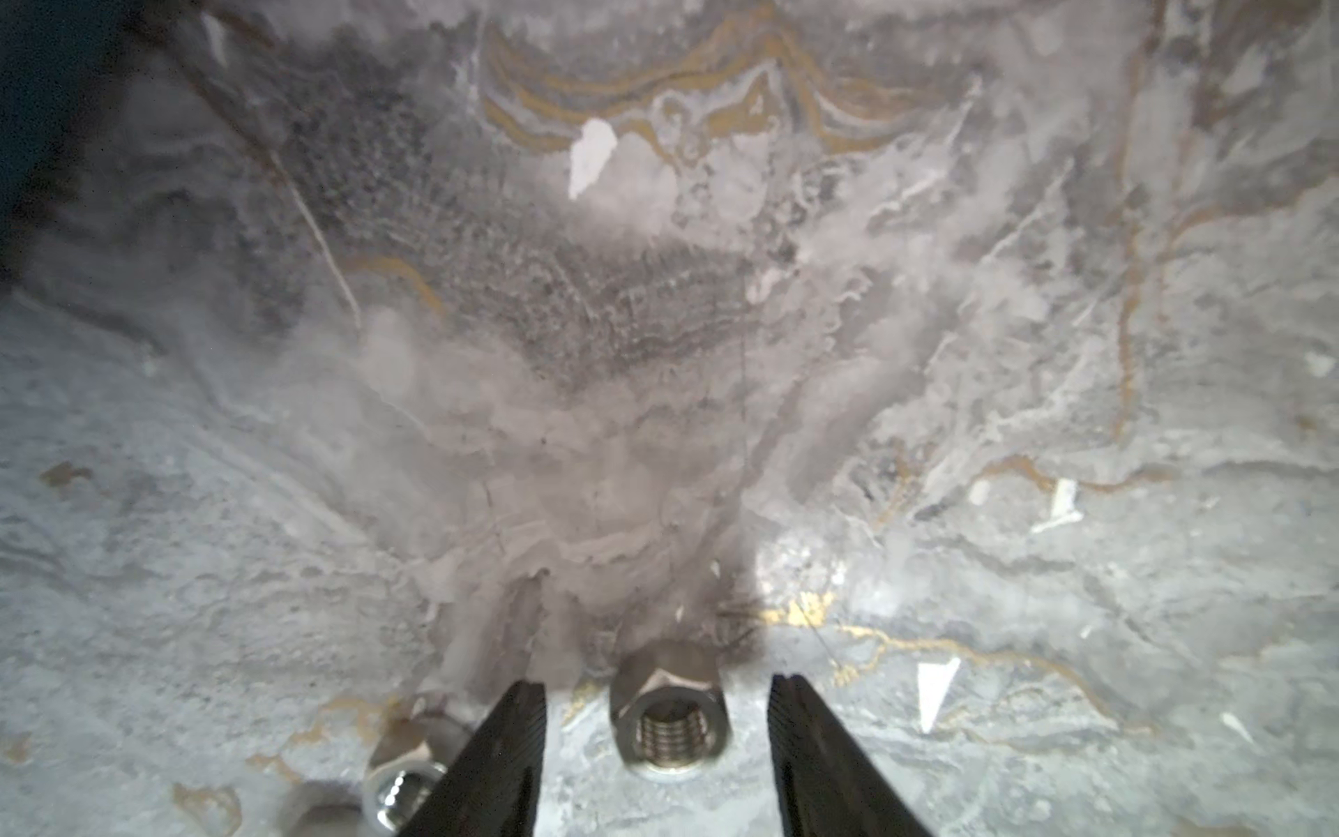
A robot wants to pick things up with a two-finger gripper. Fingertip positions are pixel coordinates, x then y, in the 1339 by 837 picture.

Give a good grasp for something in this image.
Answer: [[559, 723], [772, 694]]

